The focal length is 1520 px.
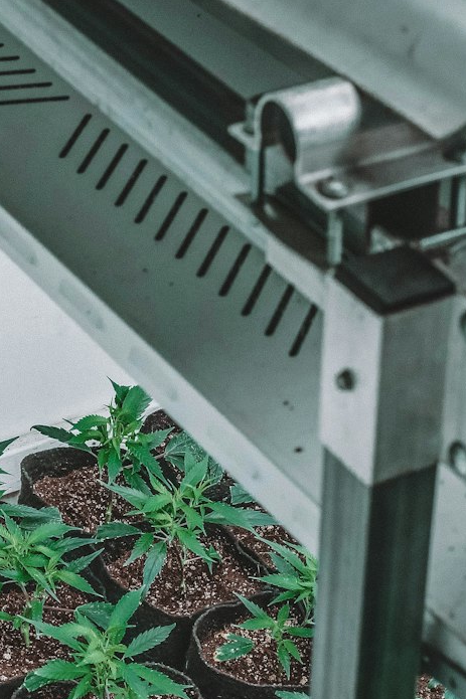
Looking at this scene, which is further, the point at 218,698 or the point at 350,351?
the point at 218,698

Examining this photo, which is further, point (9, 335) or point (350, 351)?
point (9, 335)

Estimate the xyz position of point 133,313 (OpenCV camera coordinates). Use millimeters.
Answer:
(-56, -20, 848)

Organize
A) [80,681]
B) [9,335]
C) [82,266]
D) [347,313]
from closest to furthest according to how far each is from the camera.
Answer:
[347,313], [82,266], [80,681], [9,335]

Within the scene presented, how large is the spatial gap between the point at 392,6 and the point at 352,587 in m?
0.24

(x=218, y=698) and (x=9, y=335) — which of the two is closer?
(x=218, y=698)

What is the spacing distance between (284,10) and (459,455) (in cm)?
20

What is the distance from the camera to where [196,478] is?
1810mm

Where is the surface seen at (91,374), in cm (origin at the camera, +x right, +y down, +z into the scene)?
(-30, 5, 323)

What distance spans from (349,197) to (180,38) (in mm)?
474

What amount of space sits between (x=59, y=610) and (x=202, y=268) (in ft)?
3.03

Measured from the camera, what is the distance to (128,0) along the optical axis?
3.58ft

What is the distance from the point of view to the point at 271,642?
1.67 metres

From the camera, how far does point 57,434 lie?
6.25 ft

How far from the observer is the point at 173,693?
5.11ft

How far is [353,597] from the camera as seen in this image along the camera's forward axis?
2.17 feet

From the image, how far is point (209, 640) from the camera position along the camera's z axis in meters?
1.67

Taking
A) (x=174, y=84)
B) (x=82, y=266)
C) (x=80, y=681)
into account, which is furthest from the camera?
(x=80, y=681)

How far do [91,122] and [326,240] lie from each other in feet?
1.41

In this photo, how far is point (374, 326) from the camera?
58 centimetres

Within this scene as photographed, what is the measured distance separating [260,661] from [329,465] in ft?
3.42

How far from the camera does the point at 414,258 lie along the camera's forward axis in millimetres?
599

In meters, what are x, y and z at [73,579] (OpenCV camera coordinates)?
(-0.18, 0.26, 1.70)
